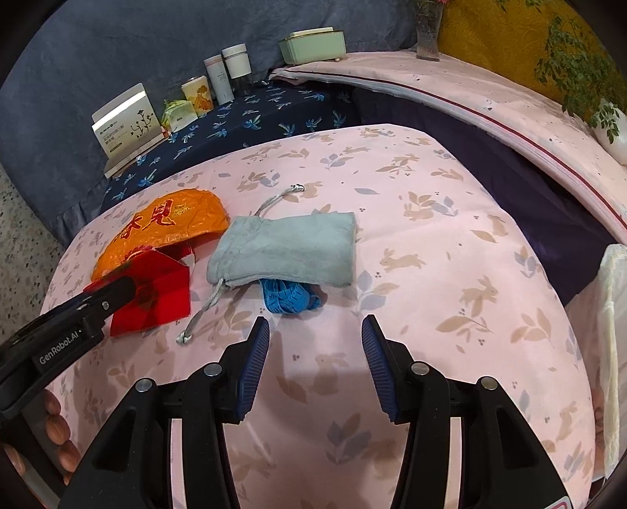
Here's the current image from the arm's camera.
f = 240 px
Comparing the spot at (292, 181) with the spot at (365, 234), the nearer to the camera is the spot at (365, 234).
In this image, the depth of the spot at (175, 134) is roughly 52.3 cm.
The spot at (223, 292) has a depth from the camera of 16.0 cm.
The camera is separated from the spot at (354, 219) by 17.1 cm.
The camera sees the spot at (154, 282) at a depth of 17.5 cm.
